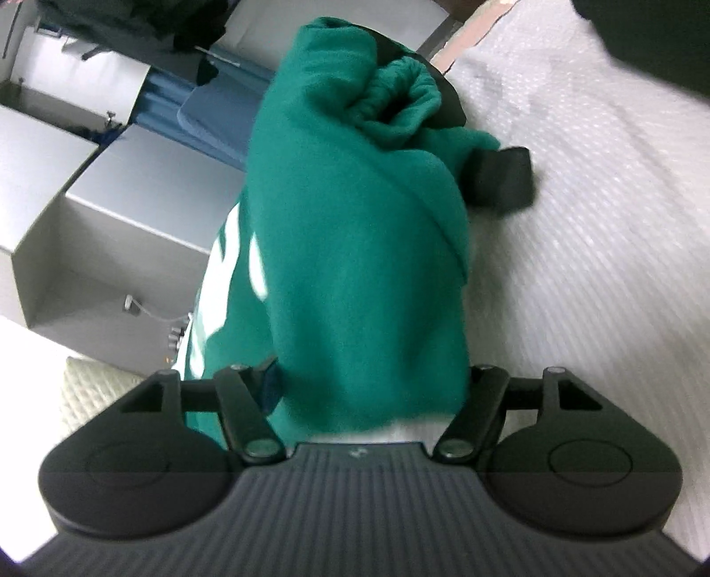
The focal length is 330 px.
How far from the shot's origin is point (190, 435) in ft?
0.18

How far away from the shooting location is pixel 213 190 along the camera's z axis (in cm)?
144.0

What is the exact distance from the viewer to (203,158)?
156.1 cm

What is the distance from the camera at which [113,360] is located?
3.213ft

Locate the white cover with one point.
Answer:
(599,266)

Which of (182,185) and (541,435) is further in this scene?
(182,185)

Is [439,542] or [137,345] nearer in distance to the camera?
[439,542]

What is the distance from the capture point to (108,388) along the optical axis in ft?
2.94

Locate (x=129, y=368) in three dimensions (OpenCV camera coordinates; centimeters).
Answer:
(-91.6, 35.5, 101.7)

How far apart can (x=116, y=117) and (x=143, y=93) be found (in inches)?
8.46

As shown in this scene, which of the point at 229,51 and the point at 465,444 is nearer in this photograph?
the point at 465,444

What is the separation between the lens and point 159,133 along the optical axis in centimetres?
144.8

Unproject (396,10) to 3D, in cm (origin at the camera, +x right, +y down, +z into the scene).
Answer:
(21.0, -156.7, 140.9)

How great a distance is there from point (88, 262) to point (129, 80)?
3.591 feet

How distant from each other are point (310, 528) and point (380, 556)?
0.01 meters

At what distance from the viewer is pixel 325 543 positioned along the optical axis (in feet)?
0.12

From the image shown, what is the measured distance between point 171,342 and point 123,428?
1437 millimetres

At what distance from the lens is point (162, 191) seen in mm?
1186
